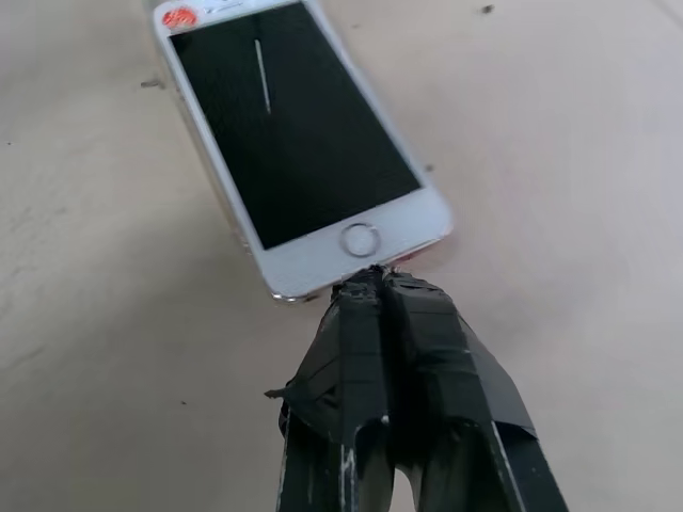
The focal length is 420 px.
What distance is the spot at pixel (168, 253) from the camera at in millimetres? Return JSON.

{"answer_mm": 123}

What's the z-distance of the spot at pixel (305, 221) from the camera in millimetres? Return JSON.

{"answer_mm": 124}

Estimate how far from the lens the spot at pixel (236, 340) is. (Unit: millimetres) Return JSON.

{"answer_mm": 116}

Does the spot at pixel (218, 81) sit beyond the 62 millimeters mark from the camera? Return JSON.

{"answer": true}

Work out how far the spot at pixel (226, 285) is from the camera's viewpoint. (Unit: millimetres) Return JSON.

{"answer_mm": 121}

